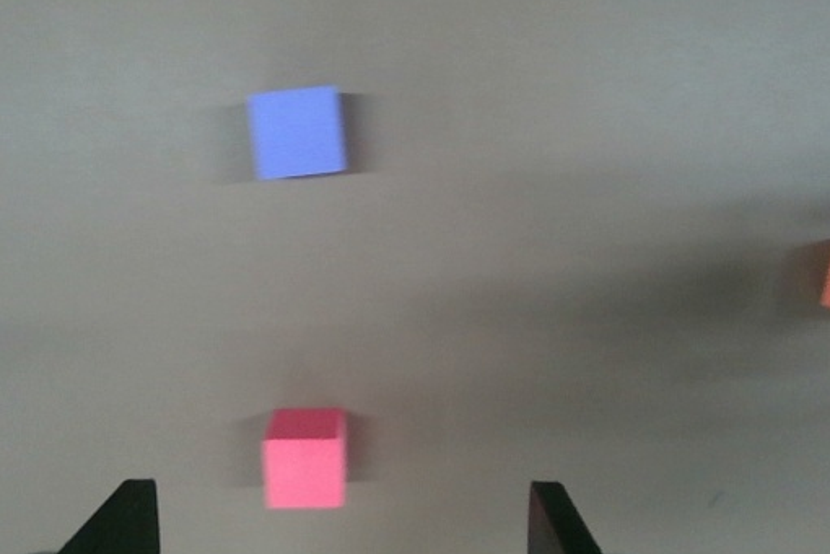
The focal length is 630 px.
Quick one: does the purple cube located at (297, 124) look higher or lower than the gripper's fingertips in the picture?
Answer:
higher
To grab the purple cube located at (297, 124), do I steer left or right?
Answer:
left
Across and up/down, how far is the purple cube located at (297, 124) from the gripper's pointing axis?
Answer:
left: 2.0 inches; up: 5.8 inches
